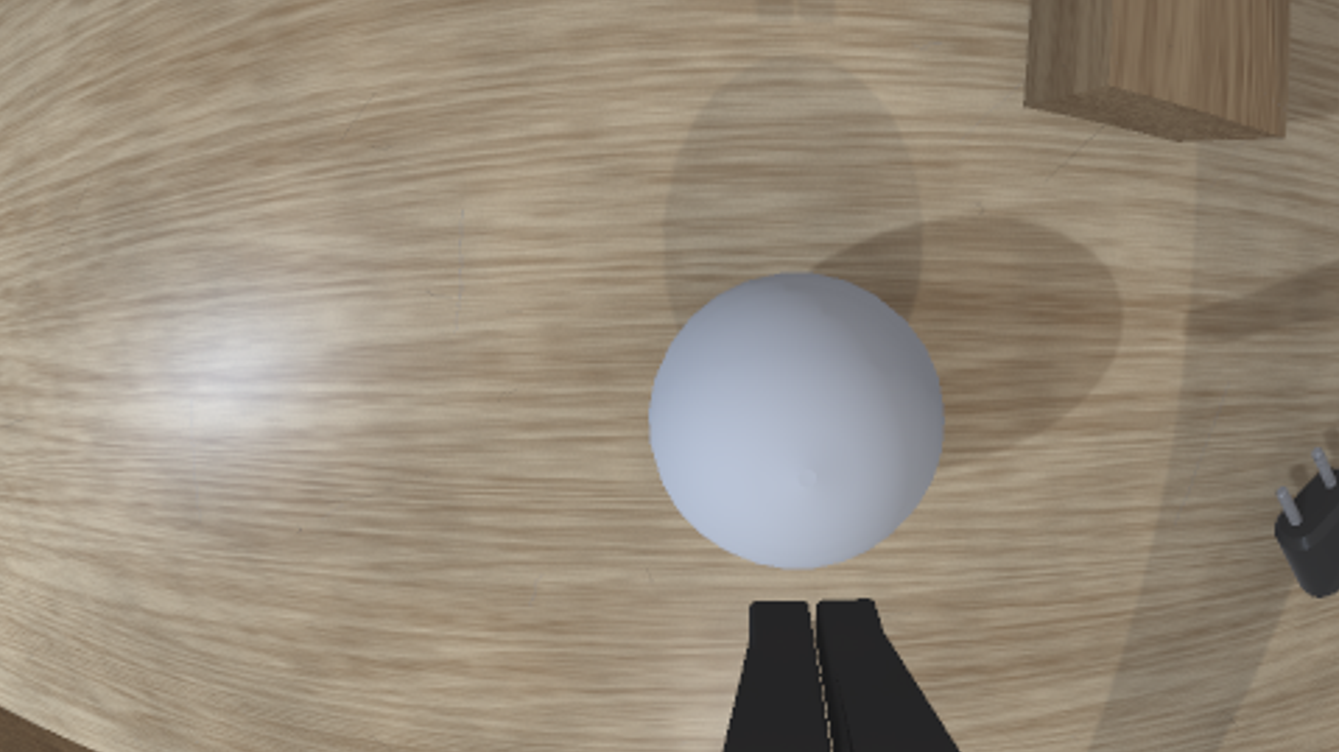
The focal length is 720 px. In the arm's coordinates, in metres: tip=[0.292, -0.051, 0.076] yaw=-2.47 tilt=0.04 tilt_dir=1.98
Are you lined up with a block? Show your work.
Block: pixel (1158, 18)
Where the gripper would land: (799, 524)
Offset right in the picture: about 0.077 m
Offset up in the picture: about 0.103 m
Picture right, in the arm's axes = (cos(yaw), sin(yaw)) = (cos(-2.47), sin(-2.47)) = (-0.783, -0.622)
Picture up, in the arm's axes = (-sin(yaw), cos(yaw)) = (0.622, -0.783)
Move = offset right * picture right + offset up * picture up = 0.077 * (-0.783, -0.622) + 0.103 * (0.622, -0.783) = (0.004, -0.129) m
Goal = tip + move = (0.292, -0.051) + (0.004, -0.129) = (0.296, -0.180) m
Length of the move = sqrt(0.004^2 + (-0.129)^2) = 0.129 m
Lined up (within 0.02 m)? 0.129 >= 0.02, so no
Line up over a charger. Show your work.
Charger: pixel (1326, 529)
Where the gripper would land: (799, 524)
Offset right in the picture: about 0.183 m
Offset up in the picture: about -0.035 m
Picture right, in the arm's axes = (cos(yaw), sin(yaw)) = (cos(-2.47), sin(-2.47)) = (-0.783, -0.622)
Picture up, in the arm's axes = (-sin(yaw), cos(yaw)) = (0.622, -0.783)
Move = offset right * picture right + offset up * picture up = 0.183 * (-0.783, -0.622) + (-0.035) * (0.622, -0.783) = (-0.165, -0.086) m
Goal = tip + move = (0.292, -0.051) + (-0.165, -0.086) = (0.127, -0.137) m
Length of the move = sqrt((-0.165)^2 + (-0.086)^2) = 0.186 m
Lined up before moving (within 0.02 m)? 0.186 >= 0.02, so no
